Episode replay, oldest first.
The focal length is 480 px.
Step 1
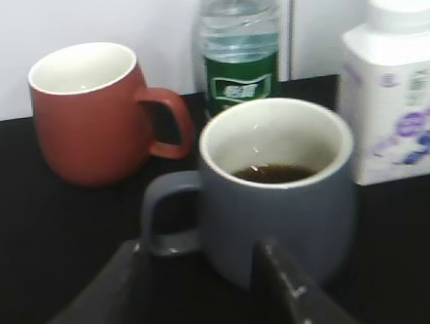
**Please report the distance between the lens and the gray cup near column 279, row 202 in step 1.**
22.6 cm

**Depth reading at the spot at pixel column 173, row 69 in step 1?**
42.7 cm

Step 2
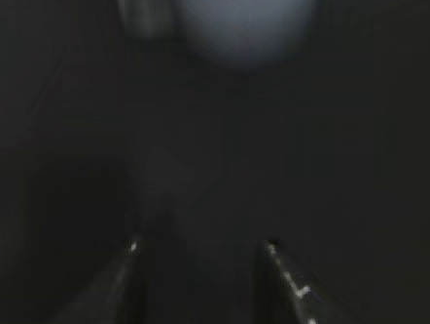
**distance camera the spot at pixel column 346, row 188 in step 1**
24.2 cm

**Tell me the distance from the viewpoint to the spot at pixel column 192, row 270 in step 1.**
28.4 cm

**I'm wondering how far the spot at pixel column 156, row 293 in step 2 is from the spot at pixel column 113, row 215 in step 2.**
4.5 cm

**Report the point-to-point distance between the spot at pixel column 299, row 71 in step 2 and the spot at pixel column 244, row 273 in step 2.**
11.6 cm

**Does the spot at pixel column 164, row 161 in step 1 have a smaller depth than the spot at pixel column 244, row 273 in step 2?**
Nope

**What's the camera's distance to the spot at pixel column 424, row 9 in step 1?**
27.5 cm

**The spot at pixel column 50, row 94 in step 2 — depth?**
26.8 cm

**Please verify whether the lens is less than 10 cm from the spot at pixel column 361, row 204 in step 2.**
Nope

